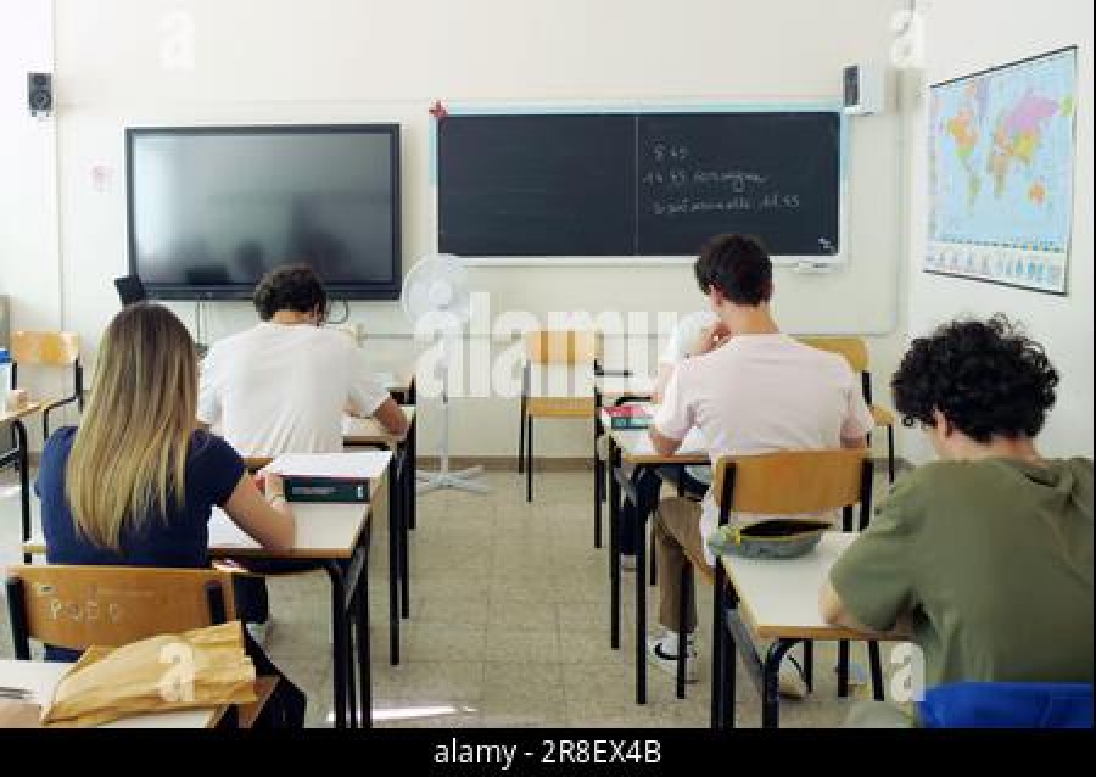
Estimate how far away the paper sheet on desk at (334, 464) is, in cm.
286.9
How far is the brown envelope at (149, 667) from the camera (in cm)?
167.4
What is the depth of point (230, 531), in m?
2.463
